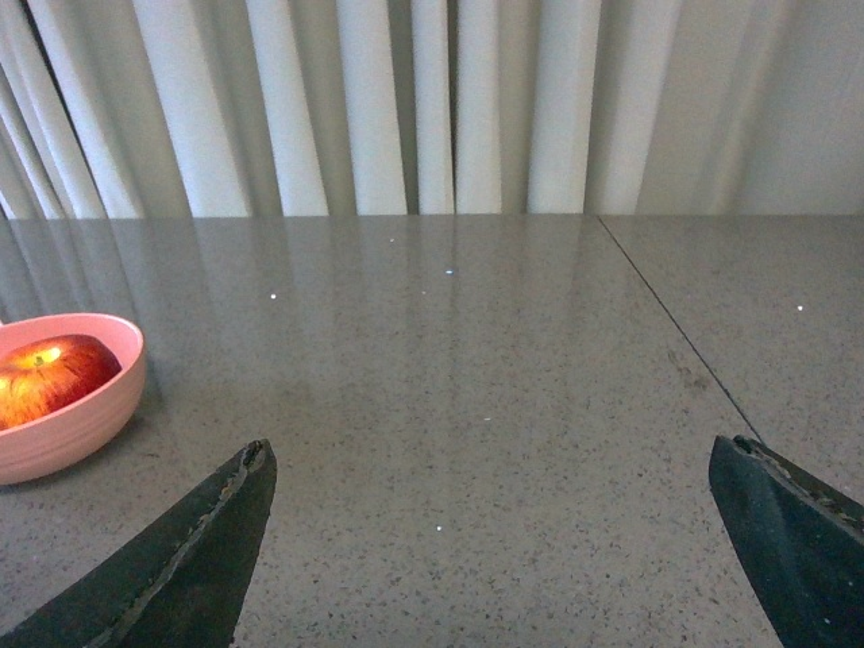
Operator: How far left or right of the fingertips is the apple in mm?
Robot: 234 left
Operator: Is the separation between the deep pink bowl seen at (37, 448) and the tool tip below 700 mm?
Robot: yes
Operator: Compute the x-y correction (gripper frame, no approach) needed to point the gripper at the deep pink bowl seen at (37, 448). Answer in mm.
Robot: 222 left; 129 down
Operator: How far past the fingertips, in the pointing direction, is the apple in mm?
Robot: 184
